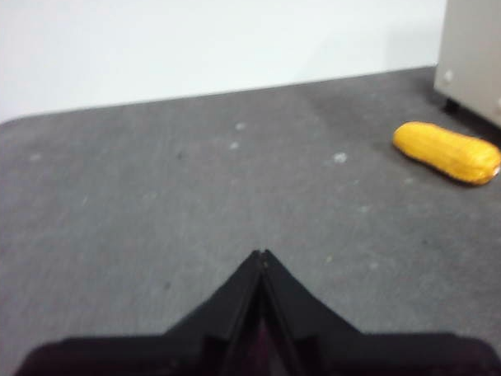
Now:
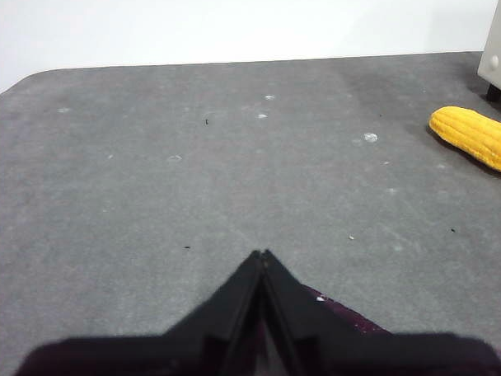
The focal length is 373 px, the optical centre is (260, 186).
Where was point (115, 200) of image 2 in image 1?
[92, 245]
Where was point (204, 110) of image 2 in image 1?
[177, 144]
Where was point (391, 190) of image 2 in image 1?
[364, 209]
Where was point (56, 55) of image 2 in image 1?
[25, 102]
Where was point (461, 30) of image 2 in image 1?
[416, 48]
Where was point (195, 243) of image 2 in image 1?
[175, 280]
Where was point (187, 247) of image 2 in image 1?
[167, 285]
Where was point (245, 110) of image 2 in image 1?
[218, 141]
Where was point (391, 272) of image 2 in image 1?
[369, 290]
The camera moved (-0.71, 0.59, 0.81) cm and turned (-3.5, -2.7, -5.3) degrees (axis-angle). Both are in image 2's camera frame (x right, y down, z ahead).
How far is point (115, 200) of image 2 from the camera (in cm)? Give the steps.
Same point in image 1: (92, 245)
Lens distortion: small
Corrected for the turn = (92, 245) rotated by (3.5, 2.7, 5.3) degrees = (110, 206)
Shift in y = 206 − 200 = 6 px, too small to triangulate
Depth ≈ 35.8 cm
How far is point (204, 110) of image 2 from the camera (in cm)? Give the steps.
Same point in image 1: (177, 144)
Lens distortion: small
Corrected for the turn = (177, 144) rotated by (3.5, 2.7, 5.3) degrees = (200, 115)
Shift in y = 115 − 110 = 5 px, too small to triangulate
Depth ≈ 53.6 cm
